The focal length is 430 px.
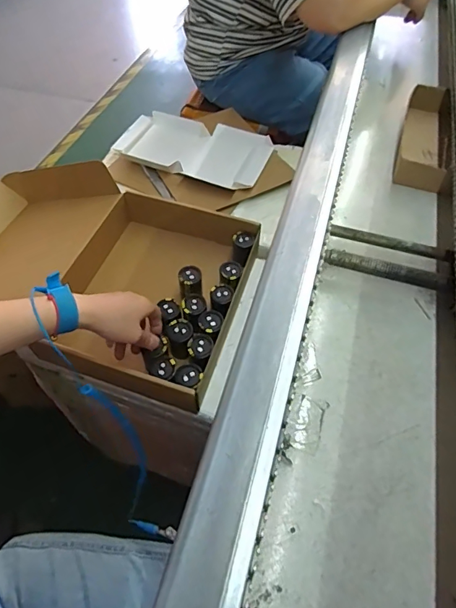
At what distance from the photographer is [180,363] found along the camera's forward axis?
560mm

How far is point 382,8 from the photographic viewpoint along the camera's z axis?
71.6cm

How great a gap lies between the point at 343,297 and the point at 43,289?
346 mm

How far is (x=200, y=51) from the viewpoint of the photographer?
0.96m

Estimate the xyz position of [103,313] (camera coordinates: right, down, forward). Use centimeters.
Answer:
(-13.6, 0.8, 46.8)

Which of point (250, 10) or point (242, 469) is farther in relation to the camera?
point (250, 10)

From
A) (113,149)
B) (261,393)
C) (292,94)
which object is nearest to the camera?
(261,393)

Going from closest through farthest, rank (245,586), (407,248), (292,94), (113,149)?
(245,586)
(407,248)
(113,149)
(292,94)

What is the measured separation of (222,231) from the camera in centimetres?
70.9

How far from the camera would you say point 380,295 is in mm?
536

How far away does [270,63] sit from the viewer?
36.84 inches

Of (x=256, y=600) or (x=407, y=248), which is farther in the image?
(x=407, y=248)

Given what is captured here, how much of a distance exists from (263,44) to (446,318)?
2.502 ft

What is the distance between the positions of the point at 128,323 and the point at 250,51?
2.521ft

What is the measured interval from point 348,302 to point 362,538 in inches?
9.45

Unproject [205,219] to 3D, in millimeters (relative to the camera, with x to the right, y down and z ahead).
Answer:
(-39, -144, 707)

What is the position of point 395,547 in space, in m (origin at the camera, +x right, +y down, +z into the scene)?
(0.138, 0.199, 0.391)

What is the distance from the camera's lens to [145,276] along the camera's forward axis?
2.298 feet

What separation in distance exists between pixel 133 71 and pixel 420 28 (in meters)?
1.66

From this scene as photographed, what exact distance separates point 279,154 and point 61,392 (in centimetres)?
60.7

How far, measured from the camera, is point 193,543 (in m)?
0.29

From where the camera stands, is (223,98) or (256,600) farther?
(223,98)

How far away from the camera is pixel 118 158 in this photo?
2.781ft
